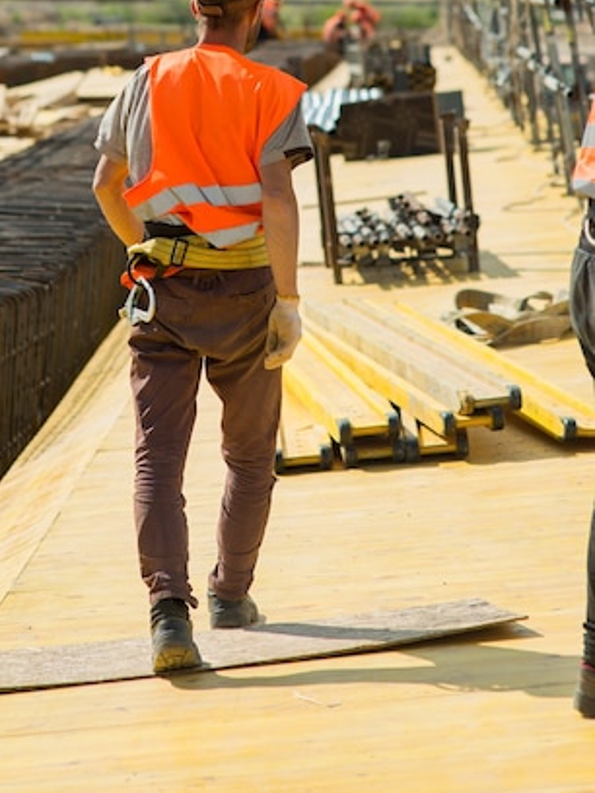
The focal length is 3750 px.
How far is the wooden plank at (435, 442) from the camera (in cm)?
1479.6
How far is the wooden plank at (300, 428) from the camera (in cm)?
1465.3
